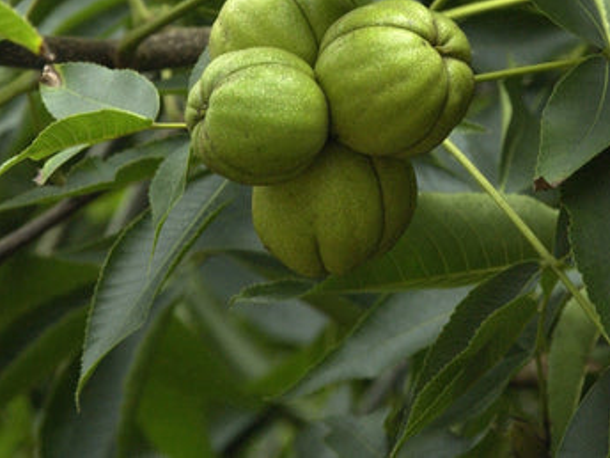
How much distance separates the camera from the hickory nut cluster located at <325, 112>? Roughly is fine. It's 0.43 m away.
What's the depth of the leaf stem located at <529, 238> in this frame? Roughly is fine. It's roughly 0.49 m from the lens.
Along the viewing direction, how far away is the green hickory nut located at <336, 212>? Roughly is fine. It's about 0.44 m away.
